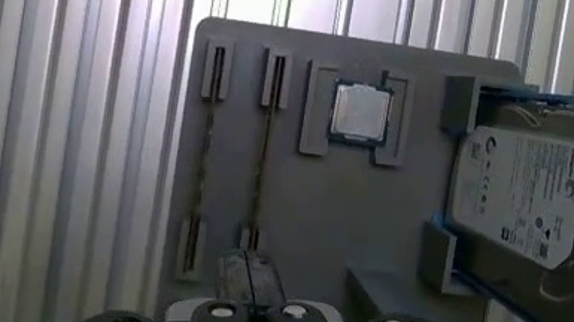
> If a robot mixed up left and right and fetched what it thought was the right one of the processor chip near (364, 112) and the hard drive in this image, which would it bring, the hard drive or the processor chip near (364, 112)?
the processor chip
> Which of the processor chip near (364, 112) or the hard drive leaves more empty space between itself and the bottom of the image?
the processor chip
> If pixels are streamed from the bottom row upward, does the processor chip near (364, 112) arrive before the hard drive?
no
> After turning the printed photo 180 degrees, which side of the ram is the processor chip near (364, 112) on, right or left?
left
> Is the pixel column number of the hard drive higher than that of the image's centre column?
yes
